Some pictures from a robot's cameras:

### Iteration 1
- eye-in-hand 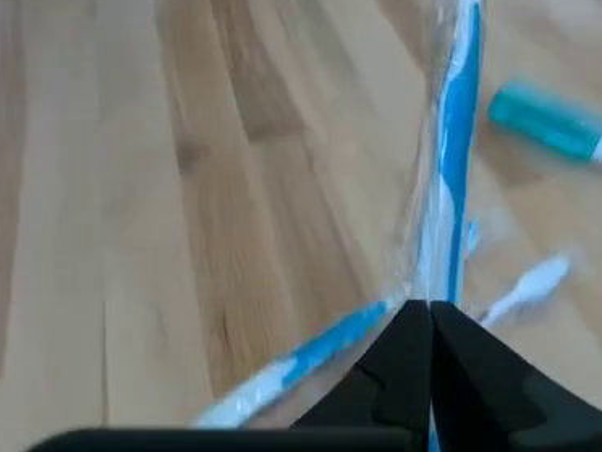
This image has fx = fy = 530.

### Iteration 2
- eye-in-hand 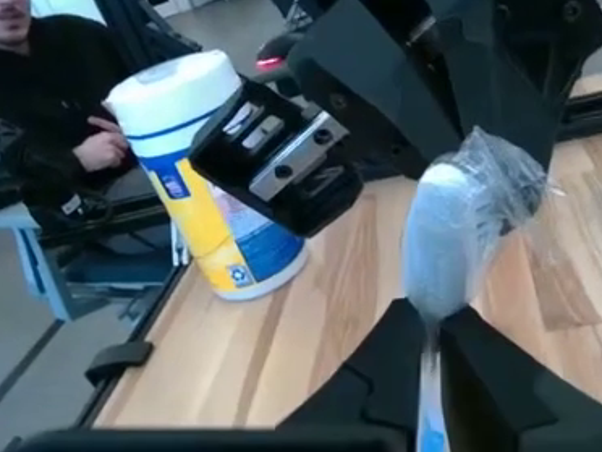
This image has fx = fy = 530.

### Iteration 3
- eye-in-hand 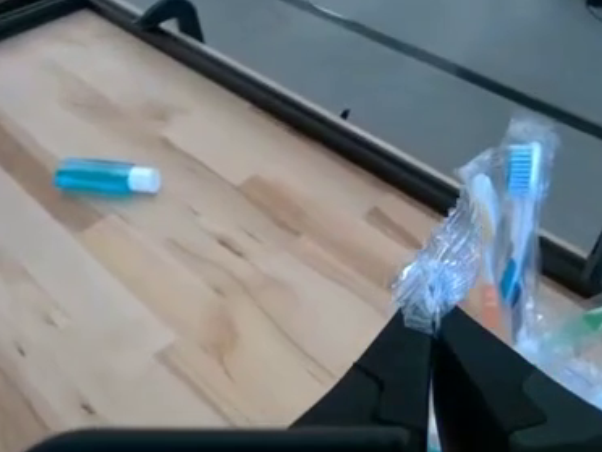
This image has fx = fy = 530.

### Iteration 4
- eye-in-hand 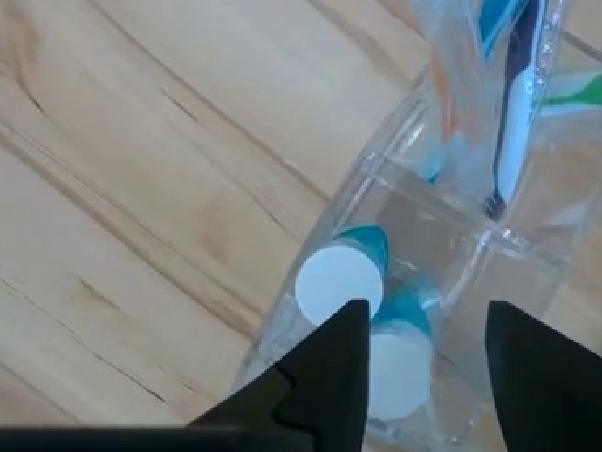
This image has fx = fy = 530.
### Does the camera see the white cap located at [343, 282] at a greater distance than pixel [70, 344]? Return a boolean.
False

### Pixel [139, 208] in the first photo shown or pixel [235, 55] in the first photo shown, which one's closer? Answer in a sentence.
I'd say pixel [139, 208] in the first photo shown.

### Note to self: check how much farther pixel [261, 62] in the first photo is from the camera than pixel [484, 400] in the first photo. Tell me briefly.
Something like 32.9 centimetres.

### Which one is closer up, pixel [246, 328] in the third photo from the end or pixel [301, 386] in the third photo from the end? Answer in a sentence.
It's pixel [301, 386] in the third photo from the end.

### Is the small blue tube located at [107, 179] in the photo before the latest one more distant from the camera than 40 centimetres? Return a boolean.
True

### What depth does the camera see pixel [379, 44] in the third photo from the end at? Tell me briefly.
Around 13.3 centimetres.

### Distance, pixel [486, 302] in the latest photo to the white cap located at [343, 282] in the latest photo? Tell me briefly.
Roughly 11.3 centimetres in a straight line.

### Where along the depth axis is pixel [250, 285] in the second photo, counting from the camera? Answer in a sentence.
It's roughly 50.9 centimetres from the lens.

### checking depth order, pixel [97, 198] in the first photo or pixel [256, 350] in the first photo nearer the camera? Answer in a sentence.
The closer one is pixel [256, 350] in the first photo.

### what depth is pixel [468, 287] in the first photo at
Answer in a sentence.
Its depth is about 25.7 centimetres.

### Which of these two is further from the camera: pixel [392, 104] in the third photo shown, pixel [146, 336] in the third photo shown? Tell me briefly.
Probably pixel [392, 104] in the third photo shown.

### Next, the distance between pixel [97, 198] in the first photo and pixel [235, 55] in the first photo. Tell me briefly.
Estimated: 15.1 centimetres.

